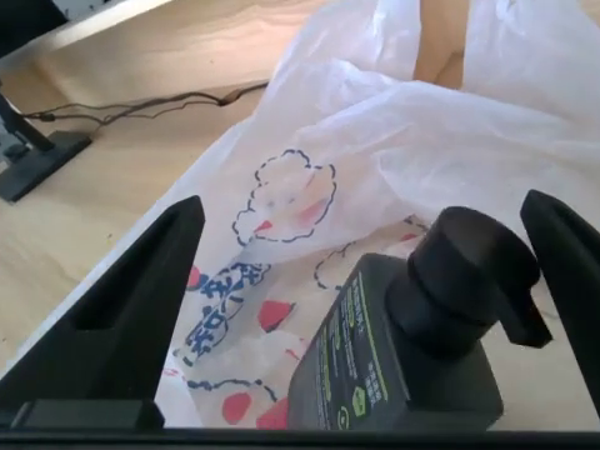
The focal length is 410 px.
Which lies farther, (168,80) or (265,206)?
(168,80)

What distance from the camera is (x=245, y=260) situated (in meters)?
0.271

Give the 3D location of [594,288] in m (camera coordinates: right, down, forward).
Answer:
(0.061, 0.013, 0.081)

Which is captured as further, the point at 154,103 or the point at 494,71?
the point at 154,103

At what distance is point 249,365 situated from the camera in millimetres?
252

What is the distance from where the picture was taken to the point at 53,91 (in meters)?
1.062

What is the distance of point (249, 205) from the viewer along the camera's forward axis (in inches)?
10.53

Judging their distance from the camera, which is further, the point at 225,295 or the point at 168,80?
the point at 168,80

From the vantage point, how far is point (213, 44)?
0.646 metres

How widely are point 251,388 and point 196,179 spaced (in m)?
0.123

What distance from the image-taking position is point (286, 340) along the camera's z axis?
25.1cm

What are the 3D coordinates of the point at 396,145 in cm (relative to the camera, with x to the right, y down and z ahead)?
(6.2, -5.1, 25.8)

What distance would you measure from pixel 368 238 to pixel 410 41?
0.132m

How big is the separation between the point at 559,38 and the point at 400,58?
0.325 feet

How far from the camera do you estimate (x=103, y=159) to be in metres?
0.705

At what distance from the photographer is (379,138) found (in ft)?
0.860

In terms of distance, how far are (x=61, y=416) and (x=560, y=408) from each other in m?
0.188
